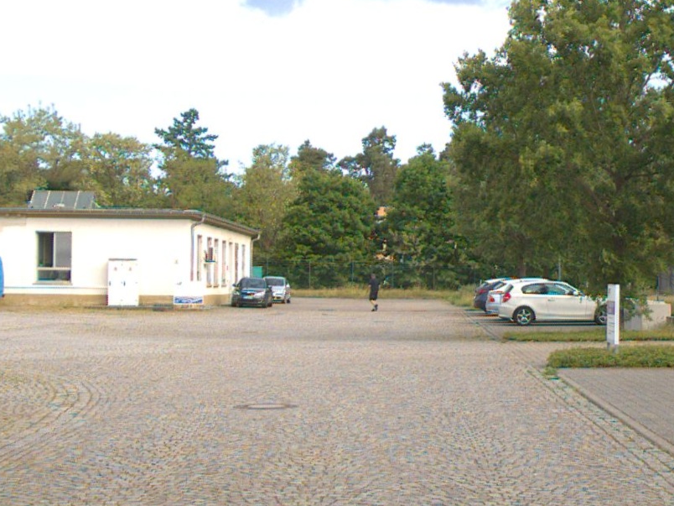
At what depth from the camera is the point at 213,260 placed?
66.2m

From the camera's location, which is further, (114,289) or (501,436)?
(114,289)

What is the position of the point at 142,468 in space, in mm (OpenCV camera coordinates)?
(-1580, 1683, 11221)

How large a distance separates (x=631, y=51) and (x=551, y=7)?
93.2 inches

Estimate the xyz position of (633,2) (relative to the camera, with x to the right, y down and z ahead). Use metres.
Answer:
(7.90, -6.36, 35.71)

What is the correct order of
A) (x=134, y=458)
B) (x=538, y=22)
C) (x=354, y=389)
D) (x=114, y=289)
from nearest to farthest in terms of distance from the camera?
1. (x=134, y=458)
2. (x=354, y=389)
3. (x=538, y=22)
4. (x=114, y=289)

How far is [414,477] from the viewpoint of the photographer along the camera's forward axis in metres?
10.5

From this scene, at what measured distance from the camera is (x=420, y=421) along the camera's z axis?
1466 cm

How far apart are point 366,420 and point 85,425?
3066 millimetres

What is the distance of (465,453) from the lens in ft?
38.5

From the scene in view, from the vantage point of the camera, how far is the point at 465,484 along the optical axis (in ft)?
33.1

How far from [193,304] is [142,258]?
3.44m

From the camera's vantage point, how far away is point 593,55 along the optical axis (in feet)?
102

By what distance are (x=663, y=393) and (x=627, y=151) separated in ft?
51.4

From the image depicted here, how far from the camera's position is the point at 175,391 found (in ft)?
64.0

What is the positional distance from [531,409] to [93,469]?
6.53 meters

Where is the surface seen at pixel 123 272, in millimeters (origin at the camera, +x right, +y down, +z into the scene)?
(-9575, 836, 61973)

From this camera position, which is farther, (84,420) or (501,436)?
(84,420)

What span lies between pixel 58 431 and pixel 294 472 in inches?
174

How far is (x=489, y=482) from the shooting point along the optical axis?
1021cm

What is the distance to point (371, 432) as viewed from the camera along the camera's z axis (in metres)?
13.5

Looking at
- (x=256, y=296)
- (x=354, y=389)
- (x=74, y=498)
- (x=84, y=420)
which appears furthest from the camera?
(x=256, y=296)
